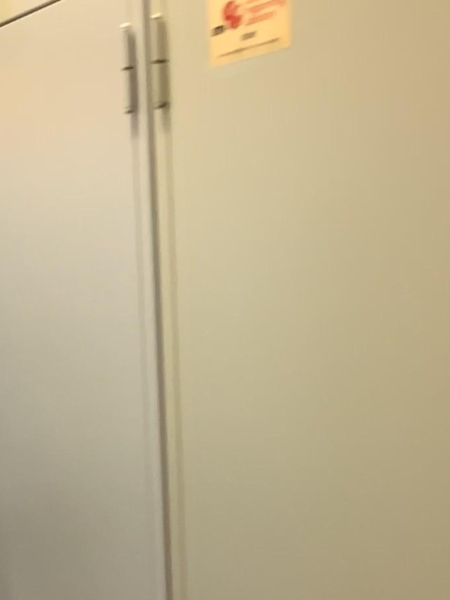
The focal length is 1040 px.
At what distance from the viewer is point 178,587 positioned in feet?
3.72

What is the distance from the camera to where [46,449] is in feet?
4.68

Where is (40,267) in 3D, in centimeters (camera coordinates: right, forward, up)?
(-24, 139, 4)

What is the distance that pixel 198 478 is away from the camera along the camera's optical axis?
1078 mm

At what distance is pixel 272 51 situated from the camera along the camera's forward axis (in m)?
0.91

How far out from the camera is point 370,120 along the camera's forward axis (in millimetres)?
812

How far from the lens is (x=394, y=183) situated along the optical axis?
795 mm

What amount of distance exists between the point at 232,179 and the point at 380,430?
29cm

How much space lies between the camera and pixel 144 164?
112cm

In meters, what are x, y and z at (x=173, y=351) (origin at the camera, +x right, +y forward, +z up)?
(-0.05, 1.10, -0.05)

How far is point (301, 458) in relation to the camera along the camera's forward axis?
92cm

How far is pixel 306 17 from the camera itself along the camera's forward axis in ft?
2.86

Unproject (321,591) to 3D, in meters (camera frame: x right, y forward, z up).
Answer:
(0.09, 0.91, -0.26)
